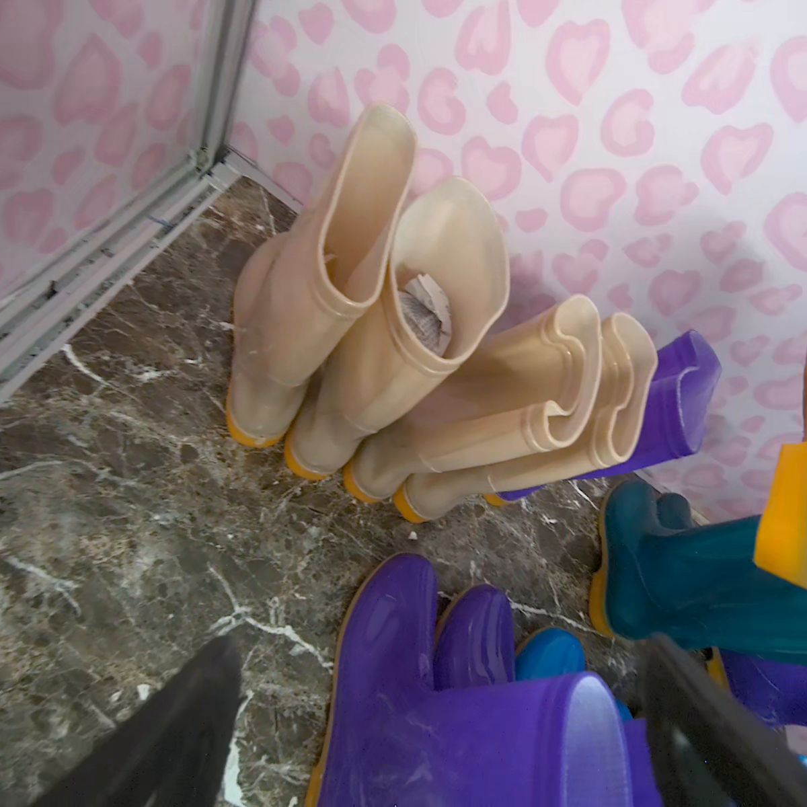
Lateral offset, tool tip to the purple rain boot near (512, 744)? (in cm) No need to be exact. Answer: right 4 centimetres
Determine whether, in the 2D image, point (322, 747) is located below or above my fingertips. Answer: below
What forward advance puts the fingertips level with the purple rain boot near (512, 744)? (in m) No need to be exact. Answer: approx. 0.06 metres
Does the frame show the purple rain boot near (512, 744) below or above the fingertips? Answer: below
